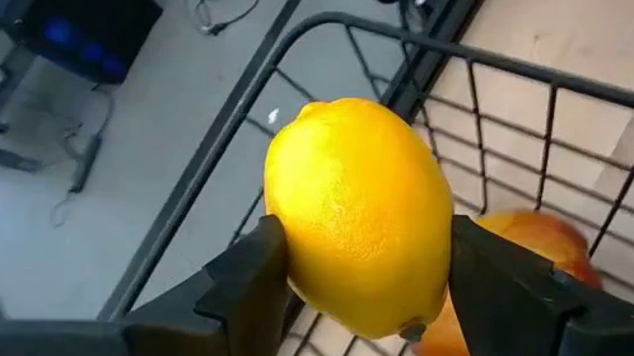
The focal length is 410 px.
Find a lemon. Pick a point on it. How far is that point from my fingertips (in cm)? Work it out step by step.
Where the fingertips would meet: pixel (371, 240), depth ≈ 11.0 cm
Lemon: pixel (357, 187), depth ≈ 9.4 cm
Ahead = object depth - fingertip depth = 9.4 - 11.0 = -1.6 cm
Right of the fingertips ≈ -0.5 cm
Down from the fingertips ≈ -1.5 cm
Total distance = sqrt(ahead^2 + right^2 + down^2) = sqrt((-1.6)^2 + (-0.5)^2 + (-1.5)^2) = 2.2 cm
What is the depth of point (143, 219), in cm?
170.7
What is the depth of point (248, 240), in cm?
8.7
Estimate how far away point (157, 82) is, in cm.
195.7
